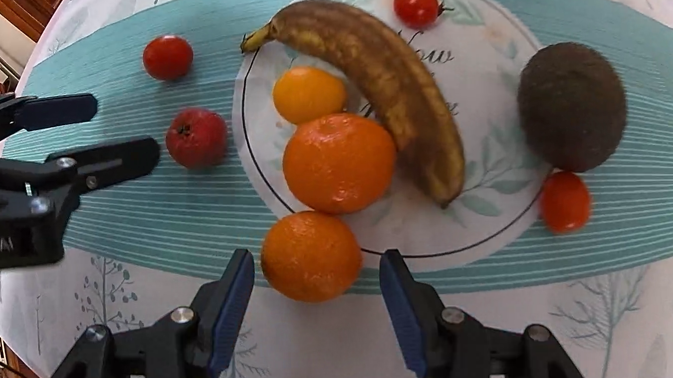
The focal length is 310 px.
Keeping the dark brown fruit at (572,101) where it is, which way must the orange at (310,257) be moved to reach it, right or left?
right
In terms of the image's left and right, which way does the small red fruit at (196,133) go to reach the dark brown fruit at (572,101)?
right
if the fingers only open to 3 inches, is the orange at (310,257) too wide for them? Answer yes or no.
no
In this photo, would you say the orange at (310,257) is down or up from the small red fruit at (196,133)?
down
